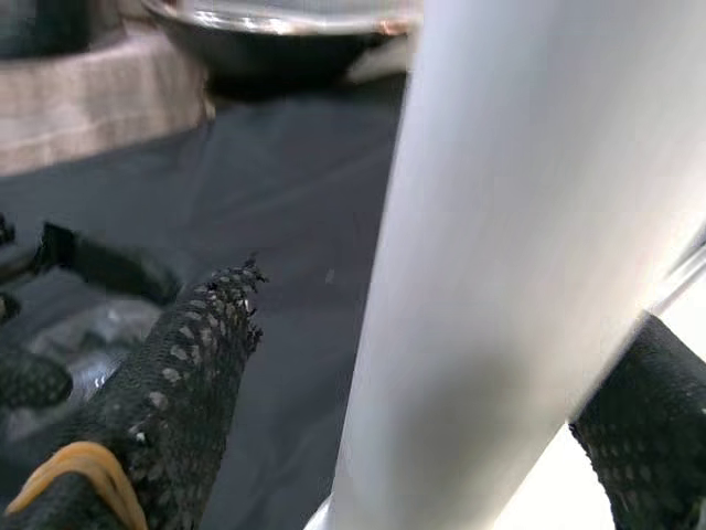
Identify whichever of the leg located at (519, 254) and pixel (200, 194) lies farther from the camera.
Pixel (200, 194)
Determine whether pixel (494, 110) is positioned farther from the camera than pixel (202, 337). Reply YES or NO.
NO
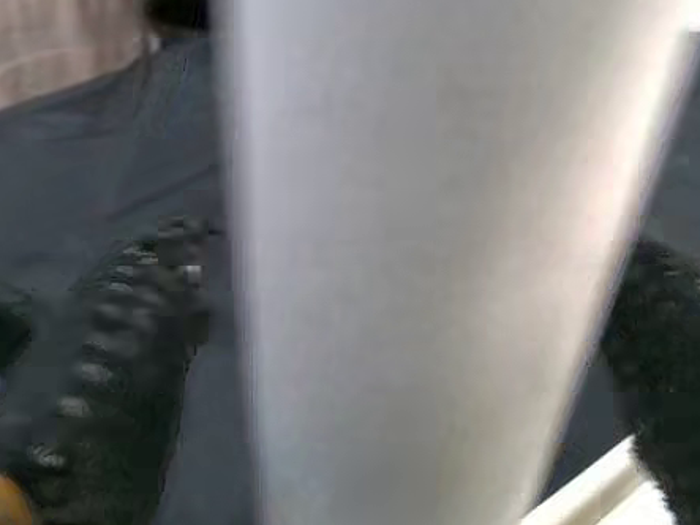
Determine whether pixel (95, 291) is positioned farther from the camera than pixel (79, 223). Reply YES or NO.
NO
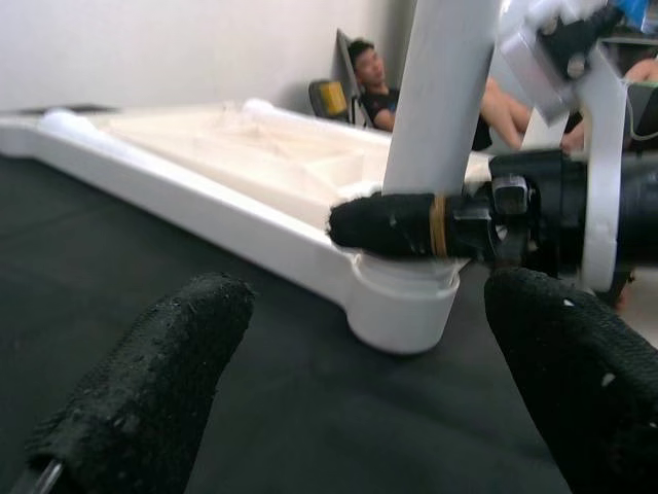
Determine whether pixel (555, 99) is positioned farther from the camera than the socket located at (400, 304). Reply YES or NO.
NO
